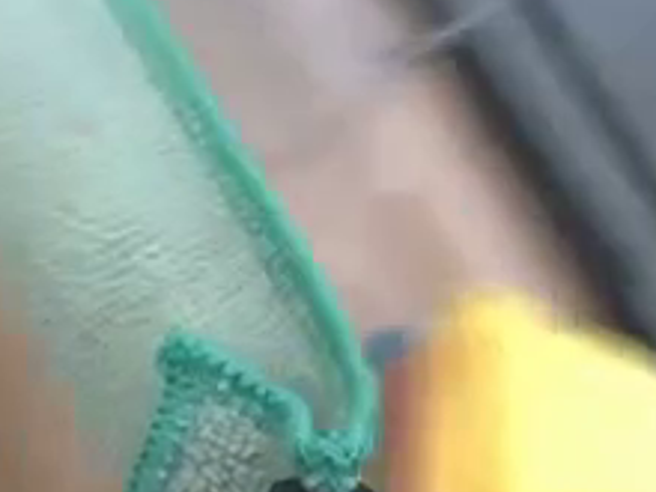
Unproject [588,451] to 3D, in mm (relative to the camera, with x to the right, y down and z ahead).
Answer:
(104, 84, 398)

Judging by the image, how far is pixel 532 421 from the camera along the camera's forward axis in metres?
0.387

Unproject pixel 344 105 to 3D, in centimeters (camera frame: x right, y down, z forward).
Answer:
(0.7, -7.4, 53.5)

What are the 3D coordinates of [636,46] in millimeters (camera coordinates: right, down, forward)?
(719, -464, 2448)

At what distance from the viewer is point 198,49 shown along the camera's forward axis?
1.650 feet

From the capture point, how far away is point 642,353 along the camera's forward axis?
0.546 meters

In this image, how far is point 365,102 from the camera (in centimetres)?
54.4

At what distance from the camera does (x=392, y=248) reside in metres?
0.504

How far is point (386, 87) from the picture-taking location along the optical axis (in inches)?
21.97

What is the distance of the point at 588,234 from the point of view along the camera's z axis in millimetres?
559

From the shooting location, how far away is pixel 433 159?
1.804 ft

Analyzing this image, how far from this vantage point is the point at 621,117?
228.7 cm

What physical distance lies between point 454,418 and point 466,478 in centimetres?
2.5
